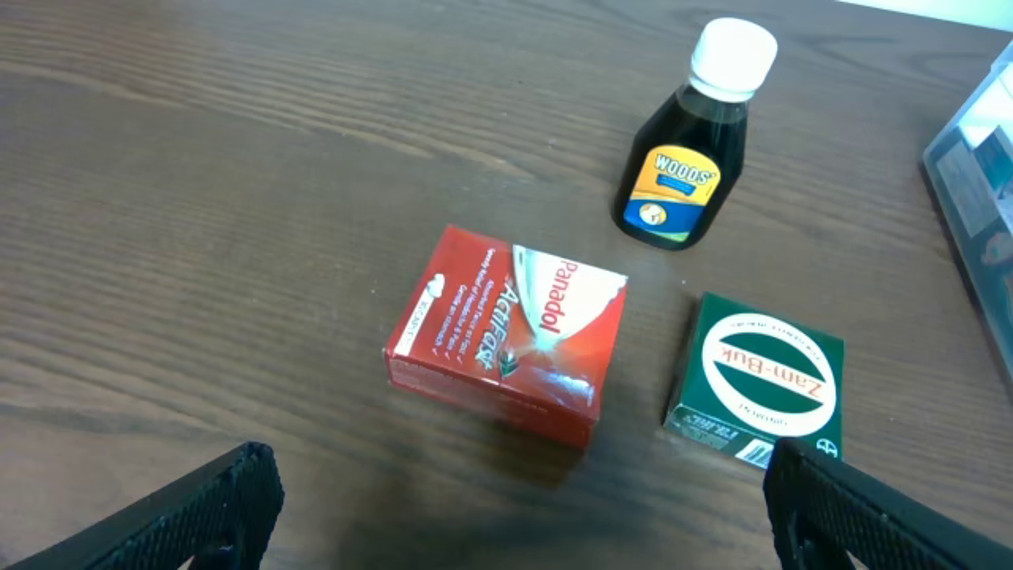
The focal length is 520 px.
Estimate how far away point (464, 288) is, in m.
0.217
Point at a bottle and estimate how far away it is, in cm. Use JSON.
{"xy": [684, 165], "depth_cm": 23.8}
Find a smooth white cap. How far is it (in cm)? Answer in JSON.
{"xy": [736, 46], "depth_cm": 20.3}
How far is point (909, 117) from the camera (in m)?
0.386
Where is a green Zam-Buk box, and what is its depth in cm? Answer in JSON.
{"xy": [757, 395], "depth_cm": 20.7}
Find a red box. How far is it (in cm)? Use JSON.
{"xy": [500, 342], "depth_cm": 20.4}
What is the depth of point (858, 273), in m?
0.285
